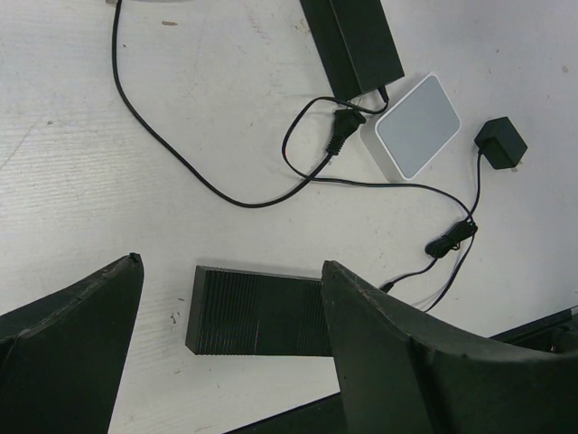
[request] How far apart are the jaw tips and the ribbed black box at (x=257, y=316)? No need to be exact.
[reply] roughly 179 millimetres
